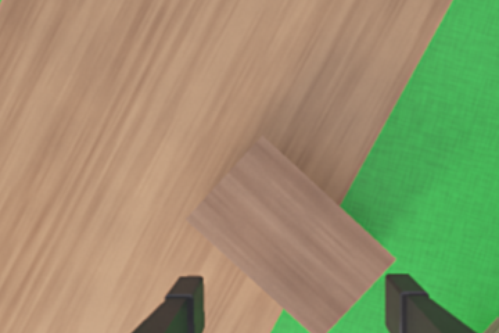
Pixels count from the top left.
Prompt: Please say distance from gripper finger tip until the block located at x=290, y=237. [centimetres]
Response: about 9.7cm

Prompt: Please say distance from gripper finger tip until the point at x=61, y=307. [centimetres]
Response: about 20.3cm

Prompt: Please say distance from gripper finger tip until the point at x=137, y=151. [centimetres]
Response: about 17.1cm

